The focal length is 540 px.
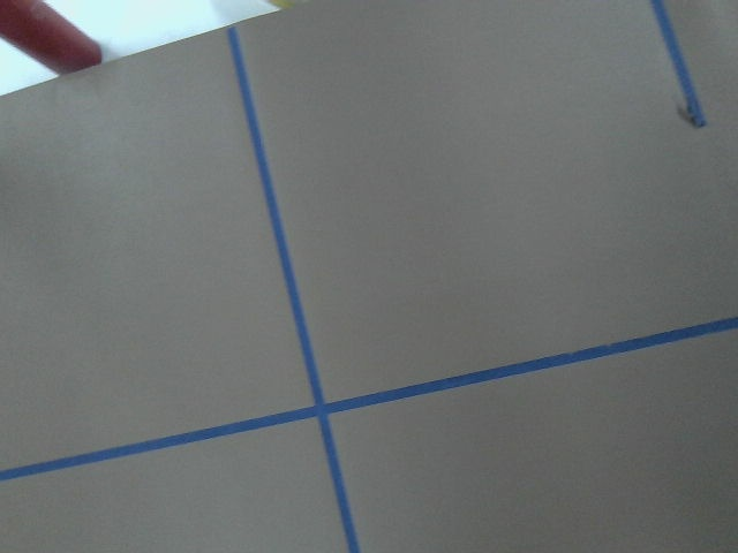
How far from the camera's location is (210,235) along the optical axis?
0.493 metres

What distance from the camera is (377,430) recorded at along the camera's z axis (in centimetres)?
46.6

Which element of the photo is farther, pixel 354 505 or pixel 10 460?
pixel 10 460

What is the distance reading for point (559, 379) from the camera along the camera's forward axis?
1.480 ft

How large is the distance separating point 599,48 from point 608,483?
0.381 m

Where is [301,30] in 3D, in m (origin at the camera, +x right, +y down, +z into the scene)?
(-0.065, -0.241, 0.518)

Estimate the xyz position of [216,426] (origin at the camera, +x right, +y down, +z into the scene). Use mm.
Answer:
(-137, 133, 480)

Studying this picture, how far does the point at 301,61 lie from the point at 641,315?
38.4cm

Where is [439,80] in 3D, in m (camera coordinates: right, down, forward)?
(0.066, -0.185, 0.498)

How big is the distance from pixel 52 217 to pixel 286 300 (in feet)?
0.799

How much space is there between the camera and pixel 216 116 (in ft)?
1.654

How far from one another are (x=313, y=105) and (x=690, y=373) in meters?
0.405

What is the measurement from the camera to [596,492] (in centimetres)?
44.2

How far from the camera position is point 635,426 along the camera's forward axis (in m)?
0.441

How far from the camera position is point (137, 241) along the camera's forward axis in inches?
19.67

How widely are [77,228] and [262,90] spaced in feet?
0.717

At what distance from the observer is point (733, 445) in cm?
42.9

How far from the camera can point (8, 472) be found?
1.629 ft

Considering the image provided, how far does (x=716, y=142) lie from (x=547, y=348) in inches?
9.18

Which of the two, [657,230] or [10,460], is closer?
[657,230]

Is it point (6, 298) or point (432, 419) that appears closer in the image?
point (432, 419)
